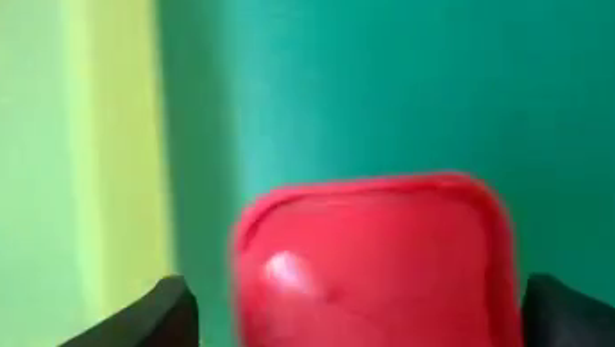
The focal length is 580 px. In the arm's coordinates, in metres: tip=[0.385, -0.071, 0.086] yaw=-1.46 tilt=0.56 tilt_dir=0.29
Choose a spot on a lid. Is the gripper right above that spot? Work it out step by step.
Lid: pixel (374, 324)
Going straight down, the gripper lands at: (357, 309)
Gap right in the picture ≈ 0.004 m
Gap up in the picture ≈ -0.002 m
Picture right, in the arm's axes = (cos(yaw), sin(yaw)) = (cos(-1.46), sin(-1.46)) = (0.111, -0.994)
Picture up, in the arm's axes = (-sin(yaw), cos(yaw)) = (0.994, 0.111)
Move = gap right × picture right + gap up × picture up = 0.004 × (0.111, -0.994) + (-0.002) × (0.994, 0.111) = (-0.002, -0.004) m
Goal = tip + move = (0.385, -0.071) + (-0.002, -0.004) = (0.383, -0.075) m
Length of the move = √((-0.002)² + (-0.004)²) = 0.004 m
Lined up (within 0.02 m)? 0.004 < 0.02, so yes
